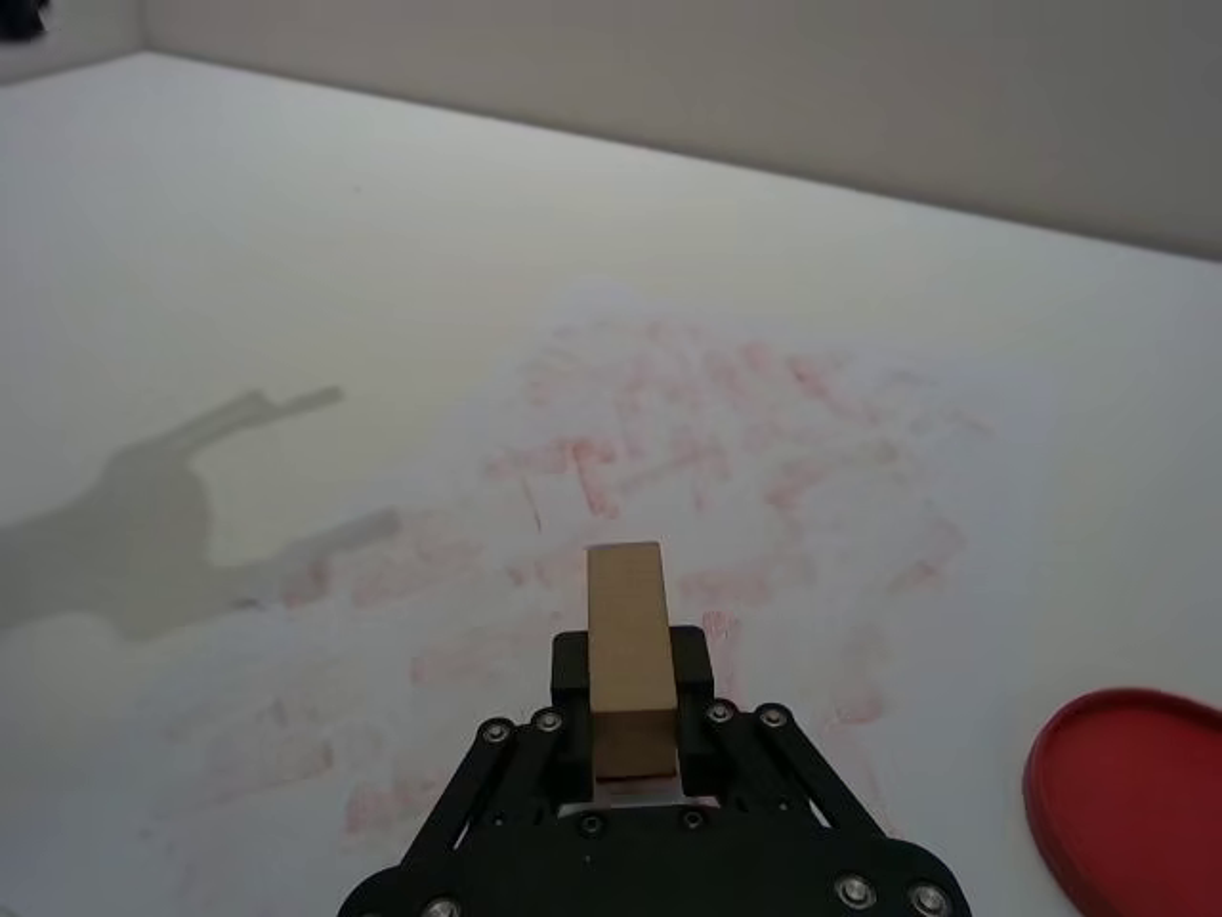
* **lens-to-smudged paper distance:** 27 centimeters
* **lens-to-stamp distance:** 16 centimeters
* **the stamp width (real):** 2 centimeters
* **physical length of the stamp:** 5 centimeters
